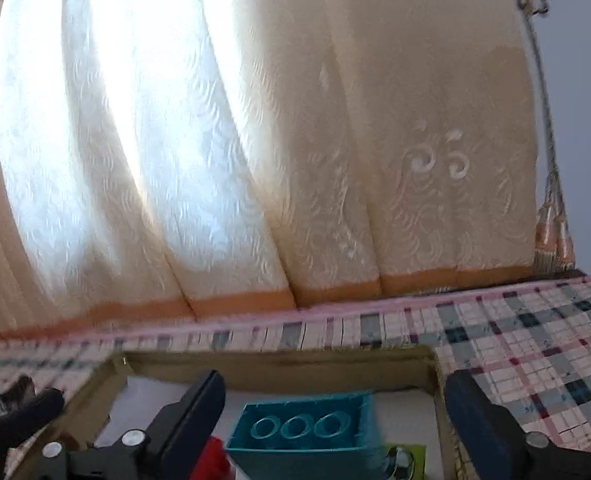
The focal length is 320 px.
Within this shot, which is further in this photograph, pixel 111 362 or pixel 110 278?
pixel 110 278

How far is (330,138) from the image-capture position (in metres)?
0.307

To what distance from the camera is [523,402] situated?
16.3 centimetres

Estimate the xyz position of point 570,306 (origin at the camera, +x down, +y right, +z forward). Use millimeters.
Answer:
(61, 298, 245)

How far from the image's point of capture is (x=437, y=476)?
127mm

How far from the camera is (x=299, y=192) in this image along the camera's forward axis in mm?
336

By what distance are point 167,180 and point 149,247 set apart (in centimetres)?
9.4

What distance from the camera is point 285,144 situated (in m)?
0.322

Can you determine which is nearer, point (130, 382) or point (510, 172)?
point (130, 382)

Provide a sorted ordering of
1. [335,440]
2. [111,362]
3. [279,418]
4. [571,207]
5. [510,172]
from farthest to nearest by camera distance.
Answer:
1. [571,207]
2. [510,172]
3. [111,362]
4. [279,418]
5. [335,440]

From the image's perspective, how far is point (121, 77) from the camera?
30.2cm

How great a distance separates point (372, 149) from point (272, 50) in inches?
5.84

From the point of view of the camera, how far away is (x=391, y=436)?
16.8 centimetres

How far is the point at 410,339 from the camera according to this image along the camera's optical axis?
27.6 centimetres

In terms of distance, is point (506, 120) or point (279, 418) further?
point (506, 120)

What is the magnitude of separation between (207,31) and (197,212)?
206mm

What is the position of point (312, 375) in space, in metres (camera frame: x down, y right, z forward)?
(0.099, 0.011, 0.217)

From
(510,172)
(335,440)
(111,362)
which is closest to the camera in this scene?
(335,440)

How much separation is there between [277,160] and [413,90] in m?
0.157

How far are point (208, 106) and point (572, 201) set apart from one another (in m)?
0.496

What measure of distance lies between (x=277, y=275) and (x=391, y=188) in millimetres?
161

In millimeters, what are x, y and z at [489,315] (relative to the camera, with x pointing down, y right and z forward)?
(73, 199, 275)

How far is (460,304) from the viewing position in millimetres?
305
